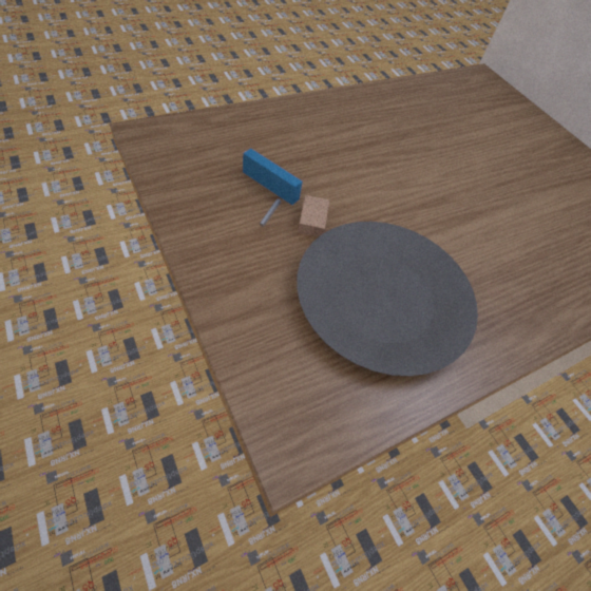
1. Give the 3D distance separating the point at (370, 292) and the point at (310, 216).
5 inches
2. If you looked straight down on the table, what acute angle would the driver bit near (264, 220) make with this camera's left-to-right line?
66 deg
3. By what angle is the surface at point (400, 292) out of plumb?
90 deg
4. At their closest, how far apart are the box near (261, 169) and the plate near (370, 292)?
3 inches
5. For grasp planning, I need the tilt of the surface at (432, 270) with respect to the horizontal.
21 deg
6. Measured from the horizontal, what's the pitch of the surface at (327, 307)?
20 deg
